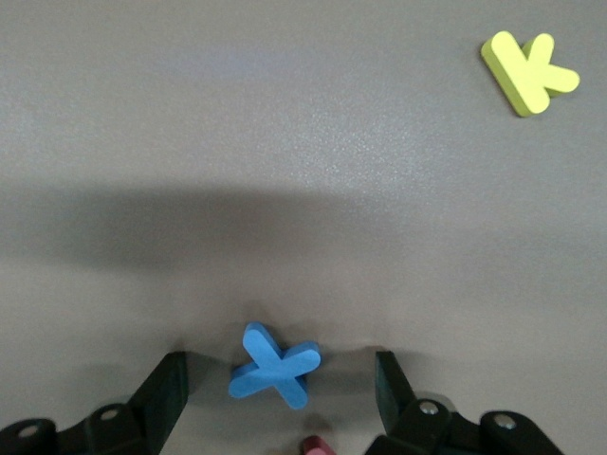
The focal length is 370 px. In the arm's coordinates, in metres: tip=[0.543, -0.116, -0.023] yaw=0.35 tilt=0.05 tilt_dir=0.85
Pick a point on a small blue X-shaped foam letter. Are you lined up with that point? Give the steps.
Small blue X-shaped foam letter: pixel (279, 369)
Spot straight below the gripper: (281, 362)
Offset right in the image ≈ 0.000 m
Offset up in the image ≈ 0.009 m
Image right, in the arm's axes = (cos(yaw), sin(yaw)) = (cos(0.35), sin(0.35)) = (0.939, 0.343)
Image up, in the arm's axes = (-sin(yaw), cos(yaw)) = (-0.343, 0.939)
Move = offset right · image right + offset up · image up = 0.000 · (0.939, 0.343) + 0.009 · (-0.343, 0.939) = (-0.003, 0.008) m
New position = tip + move = (0.543, -0.116) + (-0.003, 0.008) = (0.540, -0.108) m
Length of the move = √((-0.003)² + 0.008²) = 0.009 m
Lined up (within 0.02 m)? 0.009 < 0.02, so yes
